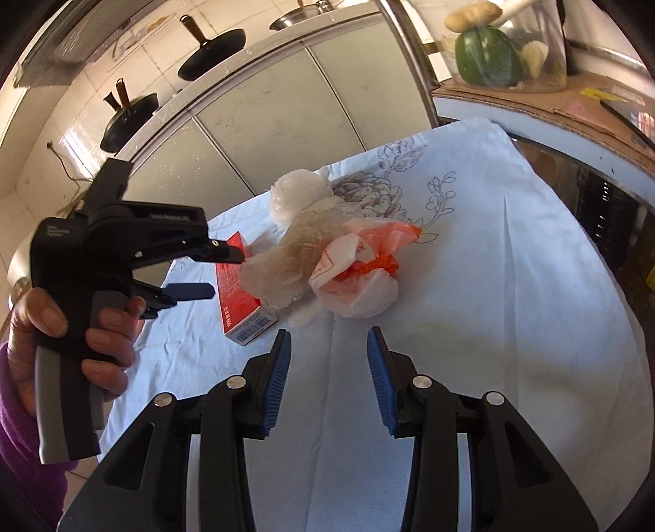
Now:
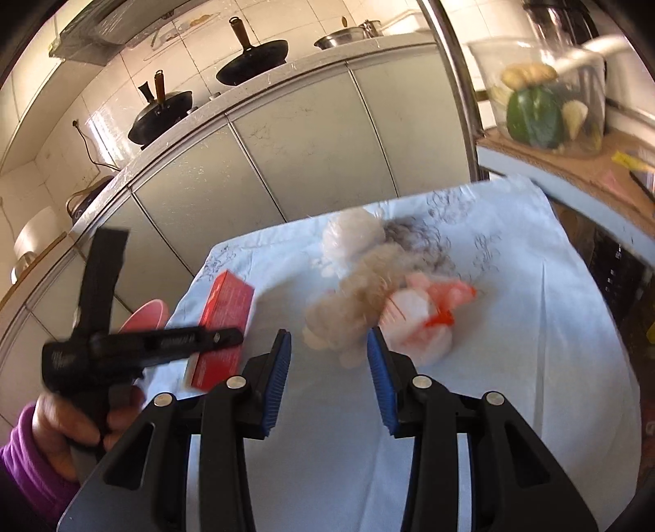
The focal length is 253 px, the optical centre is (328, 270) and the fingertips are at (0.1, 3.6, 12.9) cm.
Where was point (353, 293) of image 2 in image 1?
[286, 248]
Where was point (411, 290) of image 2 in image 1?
[345, 237]
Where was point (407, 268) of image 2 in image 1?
[345, 218]
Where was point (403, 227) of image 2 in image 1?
[354, 183]
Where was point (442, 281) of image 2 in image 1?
[380, 224]
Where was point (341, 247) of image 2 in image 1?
[285, 209]
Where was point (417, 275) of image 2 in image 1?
[352, 221]
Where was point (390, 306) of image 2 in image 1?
[323, 256]
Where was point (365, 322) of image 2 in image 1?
[301, 277]
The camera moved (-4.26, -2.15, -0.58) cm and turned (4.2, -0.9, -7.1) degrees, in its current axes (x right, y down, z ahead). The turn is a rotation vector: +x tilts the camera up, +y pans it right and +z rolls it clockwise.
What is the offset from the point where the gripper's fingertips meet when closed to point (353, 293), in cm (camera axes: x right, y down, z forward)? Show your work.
In image 1: (286, 248)
Lens distortion: small
With the camera's turn undone = (286, 248) rotated by (-4.2, 0.9, 7.1) degrees = (292, 262)
Parallax in x = 292 - 353 = -61 px
Pixels from centre = 292 - 328 = -36 px
Depth = (focal length * move right - pixels from centre * move ahead) / parallax = (253 * (-4.26) - (-36) * (-0.58)) / (-61) = (-1077.78 - 20.88) / (-61) = -1098.66 / (-61) = 18.0 cm
Right of the camera = (x - centre x) * depth / focal length = (353 - 328) * 18.0 / 253 = 1.8 cm
Down from the camera = (y - centre y) * depth / focal length = (293 - 270) * 18.0 / 253 = 1.6 cm
Offset = (right, down, depth) - fingertips = (1.8, 1.6, 18.0) - (0.1, 3.6, 12.9) = (1.7, -2.0, 5.1) cm
Between the fingers? no
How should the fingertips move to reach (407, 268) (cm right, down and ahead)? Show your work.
In image 1: (345, 218)
Lens distortion: small
With the camera's turn undone = (345, 218) rotated by (-4.2, 0.9, 7.1) degrees = (354, 240)
Parallax in x = 354 - 407 = -53 px
Pixels from centre = 354 - 328 = 26 px
Depth = (focal length * move right - pixels from centre * move ahead) / parallax = (253 * (-4.26) - 26 * (-0.58)) / (-53) = (-1077.78 - (-15.08)) / (-53) = -1062.7 / (-53) = 20.1 cm
Right of the camera ≈ 6.4 cm
Down from the camera ≈ -0.1 cm
Offset = (right, down, depth) - fingertips = (6.4, -0.1, 20.1) - (0.1, 3.6, 12.9) = (6.3, -3.7, 7.2) cm
Between the fingers? no
